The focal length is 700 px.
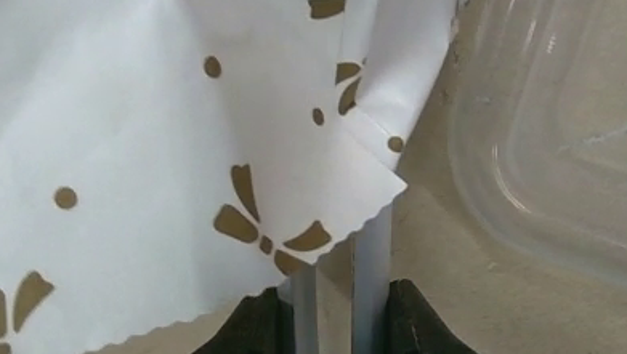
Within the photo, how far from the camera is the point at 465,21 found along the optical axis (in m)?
0.148

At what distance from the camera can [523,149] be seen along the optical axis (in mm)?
150

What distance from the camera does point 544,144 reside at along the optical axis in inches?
5.83

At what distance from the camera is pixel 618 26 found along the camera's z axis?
0.140 m

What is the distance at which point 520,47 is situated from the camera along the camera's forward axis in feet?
0.479

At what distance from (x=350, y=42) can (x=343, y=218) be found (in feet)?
0.105

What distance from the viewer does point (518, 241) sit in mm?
154

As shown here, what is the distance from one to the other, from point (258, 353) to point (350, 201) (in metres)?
0.036

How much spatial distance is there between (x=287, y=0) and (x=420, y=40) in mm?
26

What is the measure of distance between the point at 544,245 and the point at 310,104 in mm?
64

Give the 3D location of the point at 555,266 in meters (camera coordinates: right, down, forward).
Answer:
(0.054, 0.020, 0.152)

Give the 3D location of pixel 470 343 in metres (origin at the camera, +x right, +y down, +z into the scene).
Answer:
(0.038, 0.040, 0.162)

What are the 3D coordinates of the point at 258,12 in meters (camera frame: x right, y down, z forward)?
(-0.010, -0.030, 0.129)

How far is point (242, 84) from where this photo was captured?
12.8 cm

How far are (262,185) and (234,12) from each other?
32 millimetres

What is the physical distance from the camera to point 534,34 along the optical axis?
0.145m

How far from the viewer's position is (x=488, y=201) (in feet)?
0.505
